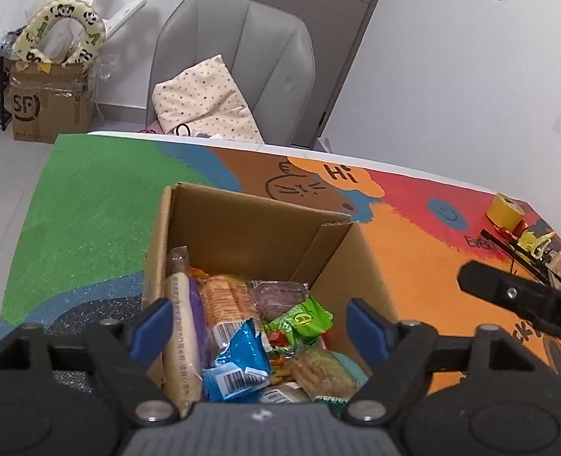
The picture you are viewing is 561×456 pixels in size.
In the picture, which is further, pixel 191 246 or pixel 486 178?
pixel 486 178

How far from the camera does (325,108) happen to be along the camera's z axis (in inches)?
85.88

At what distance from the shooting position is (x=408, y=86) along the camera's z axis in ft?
5.06

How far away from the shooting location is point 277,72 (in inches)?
40.07

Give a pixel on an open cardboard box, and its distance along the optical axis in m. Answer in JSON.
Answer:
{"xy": [260, 229], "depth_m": 0.290}

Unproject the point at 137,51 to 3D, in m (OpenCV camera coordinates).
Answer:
(-0.730, -0.907, 1.613)

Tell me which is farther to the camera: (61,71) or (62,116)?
(62,116)

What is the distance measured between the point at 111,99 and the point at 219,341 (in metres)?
1.89

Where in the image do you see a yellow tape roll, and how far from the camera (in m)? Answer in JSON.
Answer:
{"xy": [505, 208], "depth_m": 0.659}

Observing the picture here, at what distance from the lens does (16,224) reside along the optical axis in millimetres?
1127

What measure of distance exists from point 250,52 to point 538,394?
110.7 cm

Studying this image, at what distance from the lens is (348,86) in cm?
201.6

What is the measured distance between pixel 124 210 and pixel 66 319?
0.15 m

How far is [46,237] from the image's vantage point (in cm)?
29.6

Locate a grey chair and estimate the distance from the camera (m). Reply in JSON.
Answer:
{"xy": [235, 63], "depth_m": 1.015}

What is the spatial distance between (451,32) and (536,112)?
0.57 m

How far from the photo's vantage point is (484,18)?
1.09 m

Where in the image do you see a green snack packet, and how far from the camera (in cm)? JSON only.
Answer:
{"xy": [299, 320], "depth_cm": 26.6}

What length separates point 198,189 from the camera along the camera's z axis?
258 millimetres

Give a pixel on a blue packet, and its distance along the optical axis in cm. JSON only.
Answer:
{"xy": [238, 360], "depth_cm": 20.7}

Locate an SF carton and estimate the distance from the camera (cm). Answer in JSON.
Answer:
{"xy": [49, 107], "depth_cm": 136.2}

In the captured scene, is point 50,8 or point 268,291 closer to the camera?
point 268,291

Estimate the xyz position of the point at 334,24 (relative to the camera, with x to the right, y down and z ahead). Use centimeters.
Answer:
(31.6, -114.1, 181.1)
